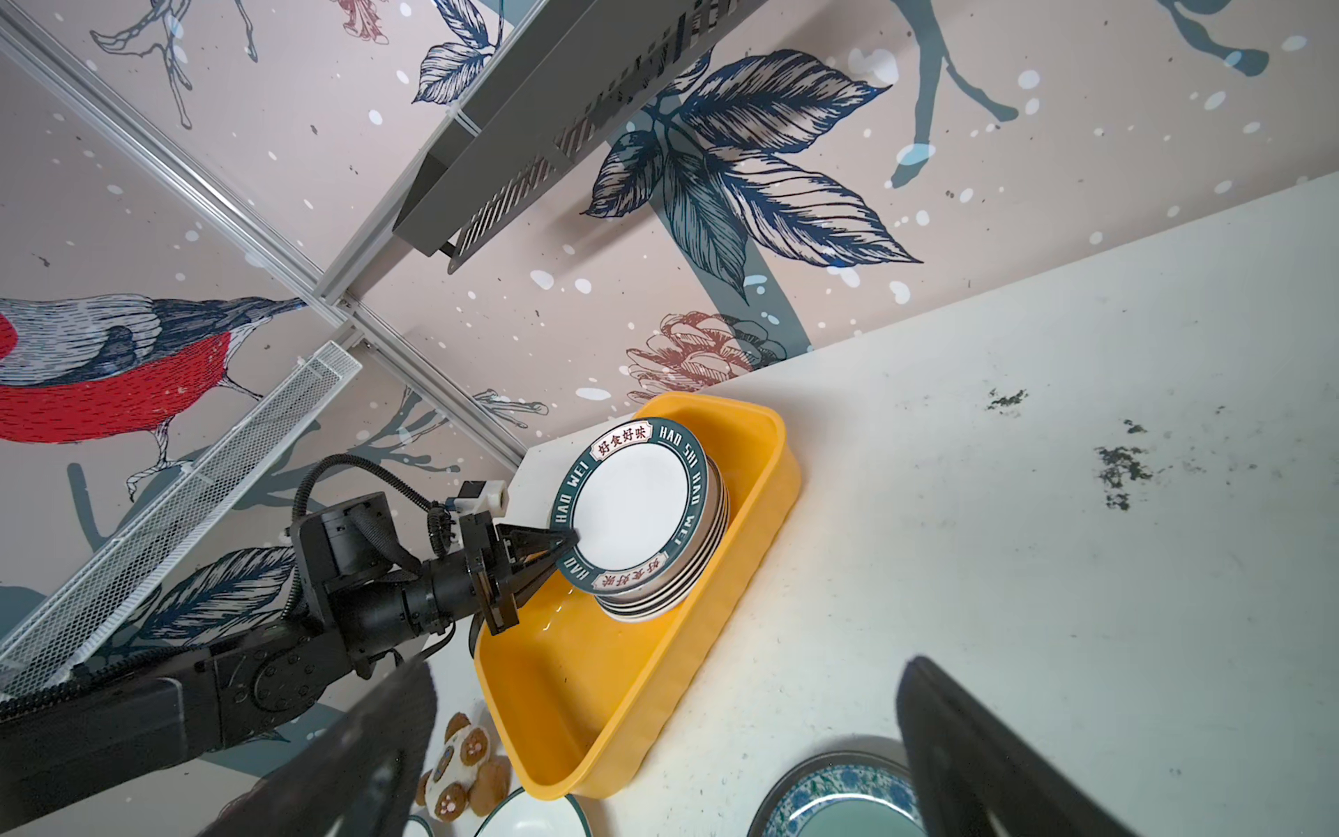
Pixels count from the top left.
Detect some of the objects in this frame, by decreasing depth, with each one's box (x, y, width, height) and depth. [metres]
- yellow plastic bin: [476, 393, 325, 407], 0.463 m
- brown mushroom plush: [416, 713, 94, 109], 0.458 m

